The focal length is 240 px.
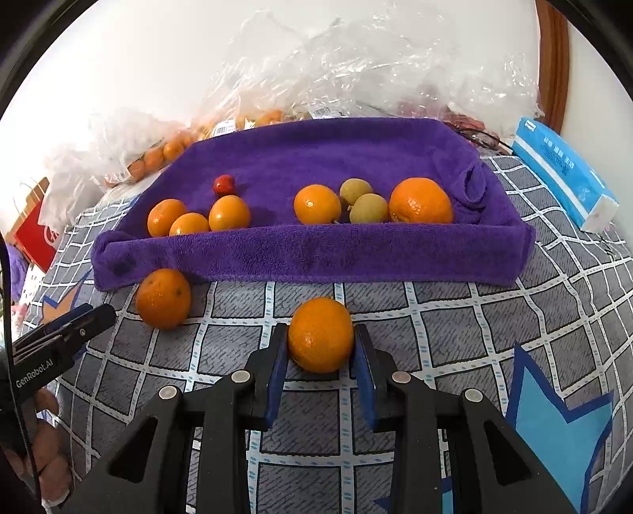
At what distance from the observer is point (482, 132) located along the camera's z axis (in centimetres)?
24.9

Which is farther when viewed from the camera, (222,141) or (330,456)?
(222,141)

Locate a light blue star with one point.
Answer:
(562, 427)

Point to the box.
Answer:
(562, 170)

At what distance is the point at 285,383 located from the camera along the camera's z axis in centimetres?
11.2

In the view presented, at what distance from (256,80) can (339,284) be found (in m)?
0.35

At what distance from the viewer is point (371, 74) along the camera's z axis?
0.746 ft

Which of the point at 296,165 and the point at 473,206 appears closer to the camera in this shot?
the point at 473,206

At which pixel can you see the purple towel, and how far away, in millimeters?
[309, 253], 134 millimeters

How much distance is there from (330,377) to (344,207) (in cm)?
12.0

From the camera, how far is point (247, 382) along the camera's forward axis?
0.07m

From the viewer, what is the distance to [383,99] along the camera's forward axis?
10.01 inches

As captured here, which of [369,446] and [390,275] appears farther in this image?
[390,275]

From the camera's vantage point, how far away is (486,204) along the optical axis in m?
0.15

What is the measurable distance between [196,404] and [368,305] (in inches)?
4.01

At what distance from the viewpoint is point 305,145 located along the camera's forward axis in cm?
26.8

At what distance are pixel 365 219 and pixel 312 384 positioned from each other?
0.10 m

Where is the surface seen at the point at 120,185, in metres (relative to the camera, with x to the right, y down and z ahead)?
(-0.405, -0.169, 0.345)

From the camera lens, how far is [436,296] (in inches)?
5.18

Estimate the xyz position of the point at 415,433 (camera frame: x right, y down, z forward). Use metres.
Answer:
(0.026, 0.044, 0.051)
